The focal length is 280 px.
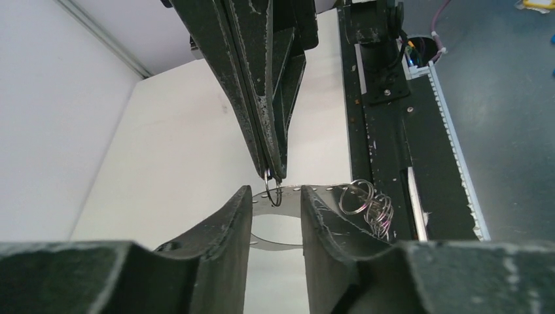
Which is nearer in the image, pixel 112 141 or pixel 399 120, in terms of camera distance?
pixel 399 120

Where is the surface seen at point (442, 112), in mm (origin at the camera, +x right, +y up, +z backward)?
(263, 74, -450)

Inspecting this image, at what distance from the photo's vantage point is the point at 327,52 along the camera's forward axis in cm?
64.2

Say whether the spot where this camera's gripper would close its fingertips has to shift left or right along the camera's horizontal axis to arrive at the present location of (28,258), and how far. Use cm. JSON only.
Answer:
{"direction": "left", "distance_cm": 2.8}

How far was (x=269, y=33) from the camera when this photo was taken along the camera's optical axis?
4.64 inches

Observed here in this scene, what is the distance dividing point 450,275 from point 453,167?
17.16 inches

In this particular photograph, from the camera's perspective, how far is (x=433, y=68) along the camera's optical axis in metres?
0.497

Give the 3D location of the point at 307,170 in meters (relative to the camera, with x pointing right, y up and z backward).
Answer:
(0.052, -0.022, -0.509)

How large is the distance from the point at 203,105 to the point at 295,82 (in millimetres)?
613

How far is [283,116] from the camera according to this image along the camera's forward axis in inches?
5.97

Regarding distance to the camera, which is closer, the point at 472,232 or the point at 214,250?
the point at 214,250

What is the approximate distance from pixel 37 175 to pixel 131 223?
263 mm

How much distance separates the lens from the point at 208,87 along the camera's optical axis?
0.770 metres

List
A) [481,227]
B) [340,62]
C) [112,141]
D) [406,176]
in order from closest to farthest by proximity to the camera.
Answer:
1. [481,227]
2. [406,176]
3. [340,62]
4. [112,141]

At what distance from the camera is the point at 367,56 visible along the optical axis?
20.42 inches

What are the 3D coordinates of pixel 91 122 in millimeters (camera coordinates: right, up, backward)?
(-541, 102, -806)

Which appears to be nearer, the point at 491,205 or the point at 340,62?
the point at 491,205

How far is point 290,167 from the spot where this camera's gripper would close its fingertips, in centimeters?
38.0

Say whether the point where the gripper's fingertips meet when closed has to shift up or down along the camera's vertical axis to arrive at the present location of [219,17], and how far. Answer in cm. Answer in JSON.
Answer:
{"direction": "up", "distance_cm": 7.5}

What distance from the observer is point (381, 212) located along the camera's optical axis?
41.1 cm

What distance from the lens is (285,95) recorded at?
164 mm

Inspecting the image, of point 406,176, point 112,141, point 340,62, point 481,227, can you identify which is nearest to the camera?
point 481,227

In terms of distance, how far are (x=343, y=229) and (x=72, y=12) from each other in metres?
1.034

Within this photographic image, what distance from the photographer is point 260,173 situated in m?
0.140

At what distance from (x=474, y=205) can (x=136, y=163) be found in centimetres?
73.6

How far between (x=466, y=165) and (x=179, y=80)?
0.771m

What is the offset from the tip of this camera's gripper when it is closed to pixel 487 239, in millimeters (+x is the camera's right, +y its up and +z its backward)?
(260, -83, -194)
